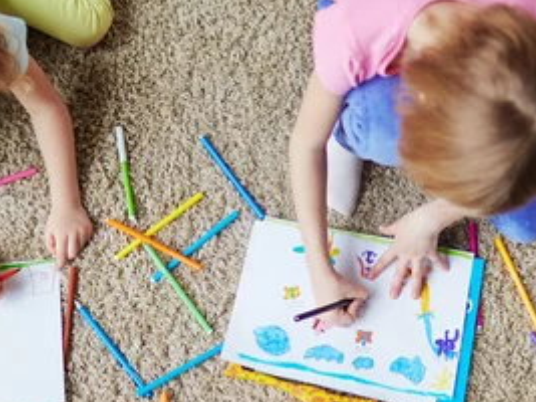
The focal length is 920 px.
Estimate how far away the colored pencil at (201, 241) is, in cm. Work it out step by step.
Edges: (152, 280), (239, 211)
True size across the line of sight: about 12.3 cm
Size in the image = sqrt((239 - 152)^2 + (280 - 211)^2) = 111 px
Distance = focal length * true size / size in the image = 920 * 12.3 / 111 = 101.9 cm
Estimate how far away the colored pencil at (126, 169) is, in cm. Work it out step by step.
Edges: (117, 124), (133, 223)
True size across the line of sight: about 11.2 cm
Size in the image = sqrt((133 - 117)^2 + (223 - 124)^2) = 100 px
Distance = focal length * true size / size in the image = 920 * 11.2 / 100 = 103.0 cm
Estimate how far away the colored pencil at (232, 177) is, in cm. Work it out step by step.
Edges: (199, 135), (263, 219)
True size across the line of sight: about 11.7 cm
Size in the image = sqrt((263 - 199)^2 + (219 - 135)^2) = 106 px
Distance = focal length * true size / size in the image = 920 * 11.7 / 106 = 101.5 cm
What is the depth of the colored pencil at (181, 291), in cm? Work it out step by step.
Edges: (146, 246), (210, 334)
True size across the line of sight: about 11.9 cm
Size in the image = sqrt((210 - 146)^2 + (334 - 246)^2) = 109 px
Distance = focal length * true size / size in the image = 920 * 11.9 / 109 = 100.4 cm
